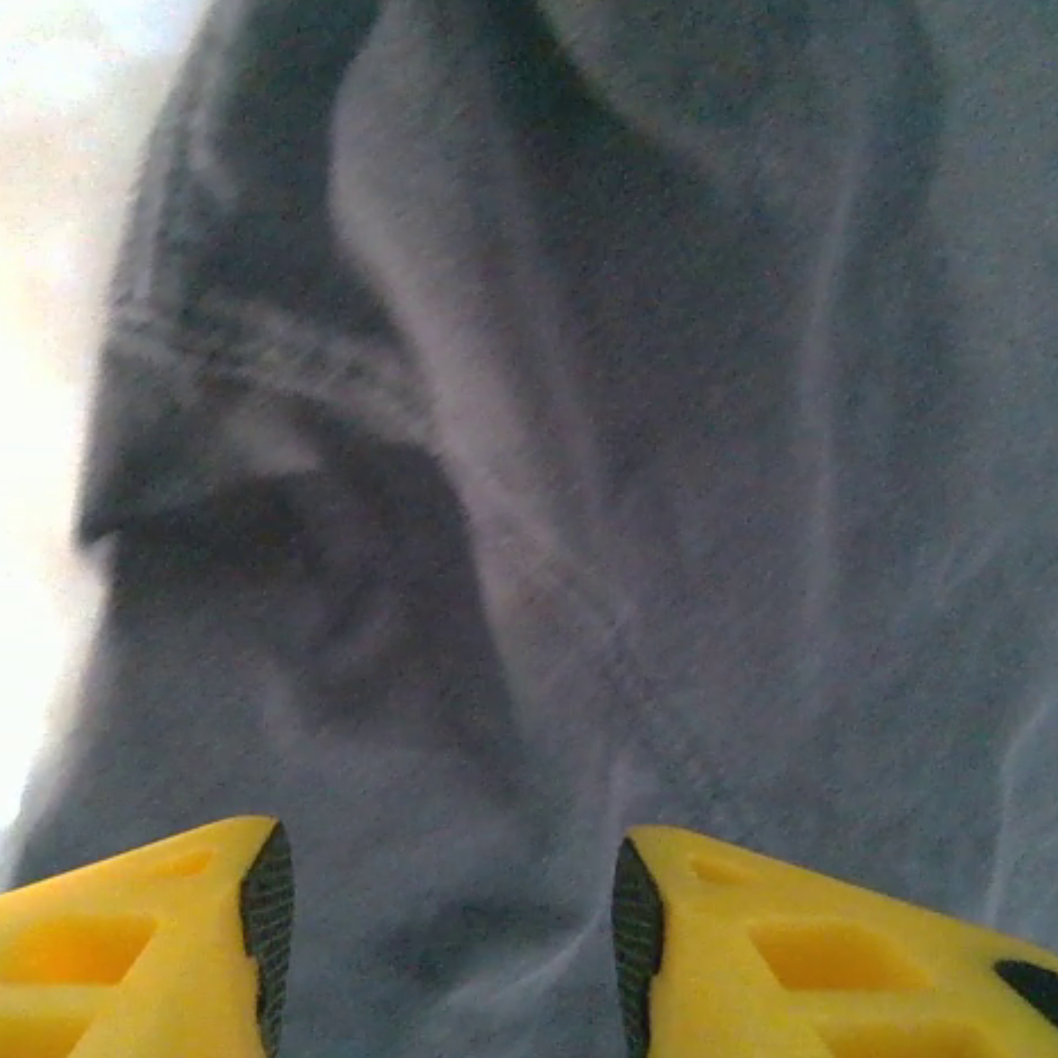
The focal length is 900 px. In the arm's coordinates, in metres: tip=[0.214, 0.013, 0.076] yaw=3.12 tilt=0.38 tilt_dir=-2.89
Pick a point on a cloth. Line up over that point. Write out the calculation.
Cloth: pixel (639, 409)
Going straight down, the gripper lands at: (310, 614)
Offset right in the picture ~ 0.061 m
Offset up in the picture ~ 0.031 m
Picture right, in the arm's axes = (cos(yaw), sin(yaw)) = (cos(3.12), sin(3.12)) = (-1.000, 0.022)
Picture up, in the arm's axes = (-sin(yaw), cos(yaw)) = (-0.022, -1.000)
Move = offset right * picture right + offset up * picture up = 0.061 * (-1.000, 0.022) + 0.031 * (-0.022, -1.000) = (-0.062, -0.030) m
Goal = tip + move = (0.214, 0.013) + (-0.062, -0.030) = (0.152, -0.017) m
Length of the move = sqrt((-0.062)**2 + (-0.030)**2) = 0.069 m
Lined up already (within 0.02 m)? 0.069 >= 0.02, so no
